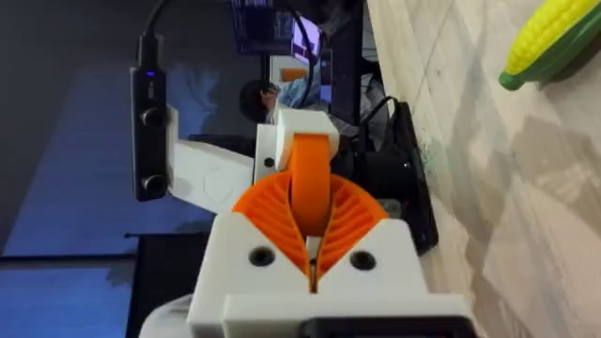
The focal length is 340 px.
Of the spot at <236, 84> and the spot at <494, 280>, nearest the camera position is the spot at <494, 280>.
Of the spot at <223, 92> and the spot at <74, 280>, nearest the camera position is the spot at <74, 280>.
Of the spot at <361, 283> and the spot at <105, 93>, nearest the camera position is the spot at <361, 283>.
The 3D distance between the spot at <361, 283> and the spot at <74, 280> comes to 223 centimeters.
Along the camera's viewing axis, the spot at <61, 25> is 228 centimeters out.
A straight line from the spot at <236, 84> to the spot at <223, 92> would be 10 centimeters long.
